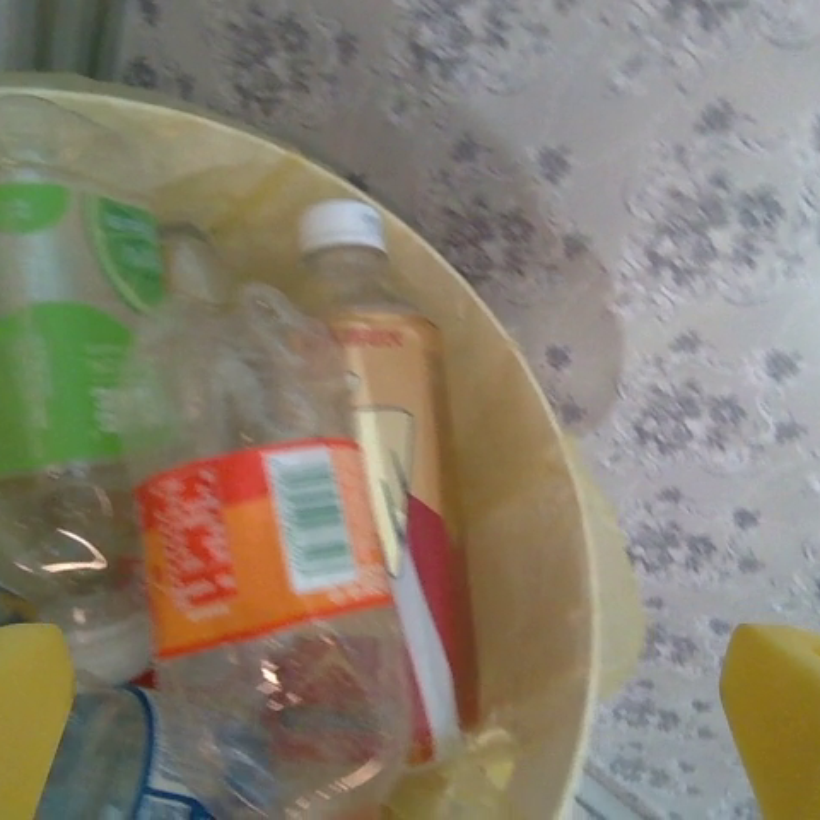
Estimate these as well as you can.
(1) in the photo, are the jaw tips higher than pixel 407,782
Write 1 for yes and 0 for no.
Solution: 1
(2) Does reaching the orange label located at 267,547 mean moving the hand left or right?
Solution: left
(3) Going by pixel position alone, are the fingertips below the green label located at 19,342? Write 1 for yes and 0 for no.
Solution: 1
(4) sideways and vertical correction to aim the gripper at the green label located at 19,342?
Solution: left: 9.5 cm, then up: 1.4 cm
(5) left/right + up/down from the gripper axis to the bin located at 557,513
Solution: right: 5.5 cm, then down: 5.6 cm
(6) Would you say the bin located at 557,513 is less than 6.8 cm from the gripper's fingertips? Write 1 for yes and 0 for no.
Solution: 0
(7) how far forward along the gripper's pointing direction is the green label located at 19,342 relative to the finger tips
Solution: approximately 9.0 cm
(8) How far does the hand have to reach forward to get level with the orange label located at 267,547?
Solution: approximately 5.2 cm
